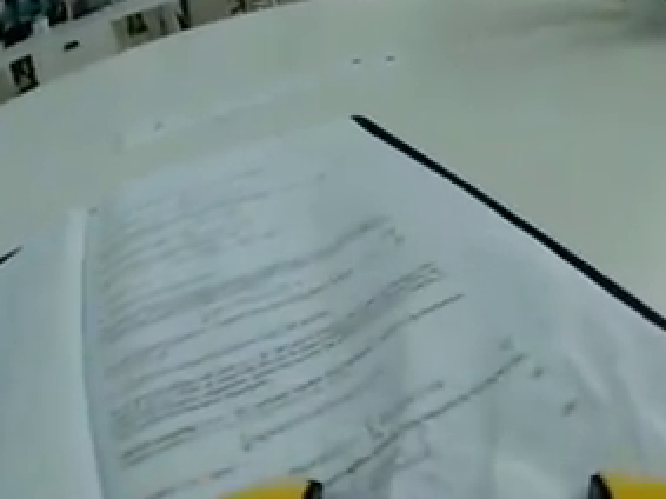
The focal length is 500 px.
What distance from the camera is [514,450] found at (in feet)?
0.39

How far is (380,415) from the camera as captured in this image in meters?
0.14

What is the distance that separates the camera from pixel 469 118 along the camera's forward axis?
12.67 inches

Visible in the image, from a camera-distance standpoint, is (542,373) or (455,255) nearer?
(542,373)

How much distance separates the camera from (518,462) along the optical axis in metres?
0.12

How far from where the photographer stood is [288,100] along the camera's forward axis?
1.333 feet

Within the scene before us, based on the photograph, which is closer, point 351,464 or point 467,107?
point 351,464

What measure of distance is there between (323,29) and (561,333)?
60.0 cm

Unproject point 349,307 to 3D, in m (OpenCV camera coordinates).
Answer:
(0.006, 0.021, 0.179)

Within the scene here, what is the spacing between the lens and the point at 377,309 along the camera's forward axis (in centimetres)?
17.5

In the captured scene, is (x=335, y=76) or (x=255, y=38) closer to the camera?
(x=335, y=76)

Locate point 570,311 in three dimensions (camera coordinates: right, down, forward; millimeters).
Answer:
(80, 22, 154)

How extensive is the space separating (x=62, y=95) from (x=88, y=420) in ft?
2.22

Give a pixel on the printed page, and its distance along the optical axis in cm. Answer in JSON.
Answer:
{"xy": [335, 328], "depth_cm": 17.2}

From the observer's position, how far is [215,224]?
242mm

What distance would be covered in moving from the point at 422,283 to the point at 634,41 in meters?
0.51

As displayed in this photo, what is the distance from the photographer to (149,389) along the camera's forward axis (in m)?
0.16

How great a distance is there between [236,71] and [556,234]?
0.42 metres
